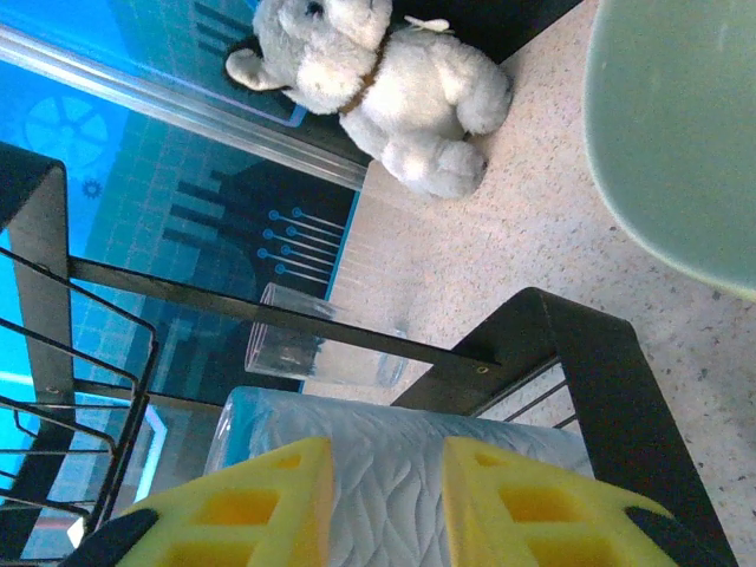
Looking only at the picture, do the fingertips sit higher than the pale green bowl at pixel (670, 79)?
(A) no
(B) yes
A
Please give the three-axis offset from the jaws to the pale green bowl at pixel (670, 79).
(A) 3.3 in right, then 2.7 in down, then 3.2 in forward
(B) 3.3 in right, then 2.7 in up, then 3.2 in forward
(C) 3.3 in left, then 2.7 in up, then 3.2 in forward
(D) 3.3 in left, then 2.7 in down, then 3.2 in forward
B
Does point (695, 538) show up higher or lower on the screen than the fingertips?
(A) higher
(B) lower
B
